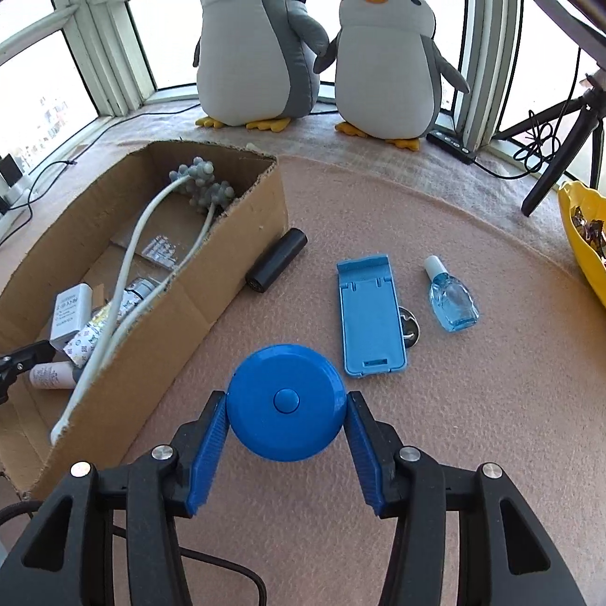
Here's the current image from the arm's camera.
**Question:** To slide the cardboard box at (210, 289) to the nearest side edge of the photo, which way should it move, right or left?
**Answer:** left

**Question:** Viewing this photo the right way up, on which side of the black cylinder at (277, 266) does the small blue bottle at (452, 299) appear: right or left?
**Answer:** right

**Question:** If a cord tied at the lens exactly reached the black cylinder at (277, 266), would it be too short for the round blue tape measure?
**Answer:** no

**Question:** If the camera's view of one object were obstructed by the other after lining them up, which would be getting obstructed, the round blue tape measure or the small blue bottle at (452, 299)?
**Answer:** the small blue bottle

